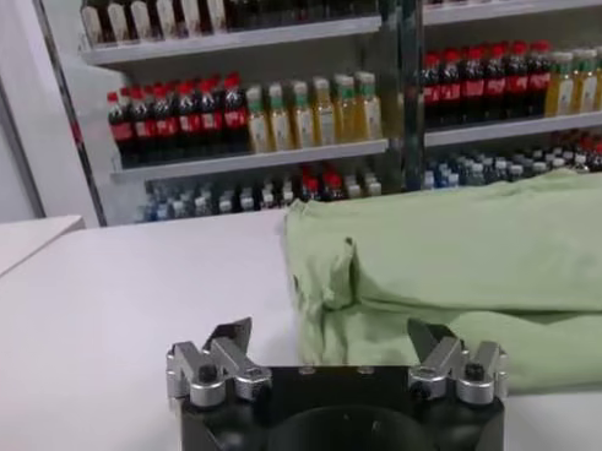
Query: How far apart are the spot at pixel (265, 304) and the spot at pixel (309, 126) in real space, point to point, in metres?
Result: ~1.054 m
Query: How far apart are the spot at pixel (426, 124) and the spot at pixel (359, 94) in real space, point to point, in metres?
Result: ~0.233 m
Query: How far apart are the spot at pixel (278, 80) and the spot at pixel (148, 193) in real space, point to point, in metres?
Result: ~0.681 m
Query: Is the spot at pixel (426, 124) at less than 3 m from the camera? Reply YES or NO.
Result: YES
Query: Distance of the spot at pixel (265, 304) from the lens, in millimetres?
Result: ~308 mm
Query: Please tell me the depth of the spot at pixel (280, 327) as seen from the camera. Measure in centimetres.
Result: ~27.9 cm
